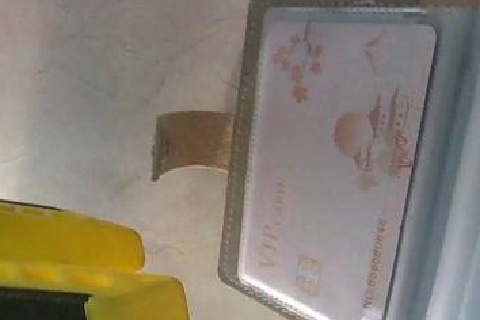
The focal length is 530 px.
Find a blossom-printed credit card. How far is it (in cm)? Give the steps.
Pixel: (342, 86)
Endpoints: (301, 313), (352, 21)
Span in pixels = √((352 - 301)² + (313 - 21)²) = 296 px
Real span ≈ 8.9 cm
Depth = focal length · real span / span in pixels = 530 · 8.9 / 296 = 15.9 cm
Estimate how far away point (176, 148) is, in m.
0.185
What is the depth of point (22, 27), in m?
0.323
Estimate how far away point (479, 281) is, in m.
0.126
